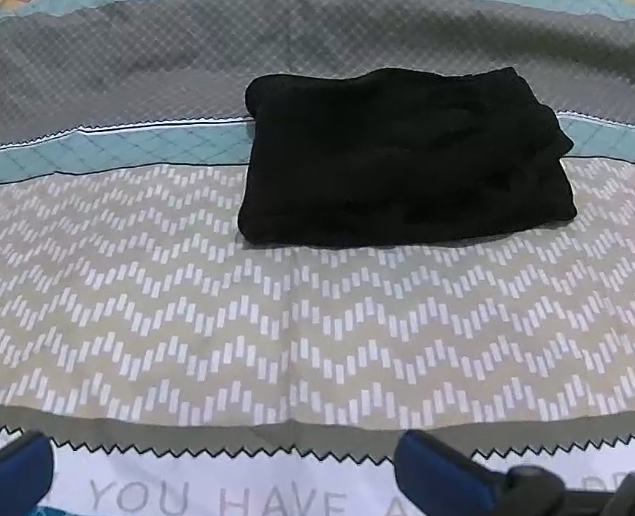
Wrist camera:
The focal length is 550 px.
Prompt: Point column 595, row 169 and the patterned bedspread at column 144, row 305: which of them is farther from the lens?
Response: It's point column 595, row 169.

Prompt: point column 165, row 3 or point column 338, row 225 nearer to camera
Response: Point column 338, row 225 is the nearer one.

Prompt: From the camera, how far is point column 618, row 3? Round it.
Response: Estimated at 63 cm.

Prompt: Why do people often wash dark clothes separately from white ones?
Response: So the dye doesn't stain the whites.

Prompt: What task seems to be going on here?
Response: The gripper seems to be folding a black cloth or picking it up.

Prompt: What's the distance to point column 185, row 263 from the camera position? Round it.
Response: Approximately 37 cm.

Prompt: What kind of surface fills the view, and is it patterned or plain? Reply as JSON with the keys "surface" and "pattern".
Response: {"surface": "fabric", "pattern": "patterned"}

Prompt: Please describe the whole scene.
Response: A folded piece of black cloth lies on a fabric cover with bands of grey, light blue and beige, the beige one carrying white zigzag rows of small bars. Along the bottom is a white band with printed capital letters, including the words "YOU HAVE". Two dark blue gripper fingers reach in at the bottom edge.

